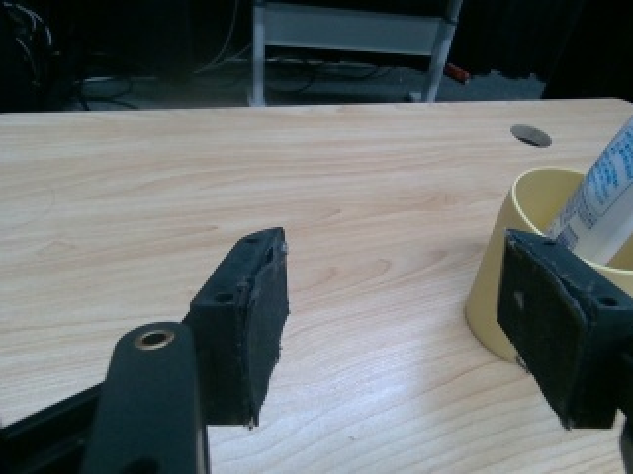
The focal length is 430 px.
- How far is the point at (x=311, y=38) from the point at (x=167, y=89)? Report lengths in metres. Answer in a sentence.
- The Euclidean distance from the point at (x=311, y=38) to the point at (x=167, y=89) measures 0.58 m.
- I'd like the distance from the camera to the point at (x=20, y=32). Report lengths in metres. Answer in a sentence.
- From the look of it, the point at (x=20, y=32) is 1.30 m from the camera.
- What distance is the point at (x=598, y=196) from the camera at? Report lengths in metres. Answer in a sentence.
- From the look of it, the point at (x=598, y=196) is 0.20 m from the camera.
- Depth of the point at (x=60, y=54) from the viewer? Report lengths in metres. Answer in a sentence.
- The point at (x=60, y=54) lies at roughly 1.48 m from the camera.
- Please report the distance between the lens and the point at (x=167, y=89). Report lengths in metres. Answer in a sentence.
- The distance from the camera to the point at (x=167, y=89) is 1.67 m.
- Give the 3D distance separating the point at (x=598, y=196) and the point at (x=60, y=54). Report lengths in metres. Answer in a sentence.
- Going straight from the point at (x=598, y=196) to the point at (x=60, y=54) covers 1.72 m.
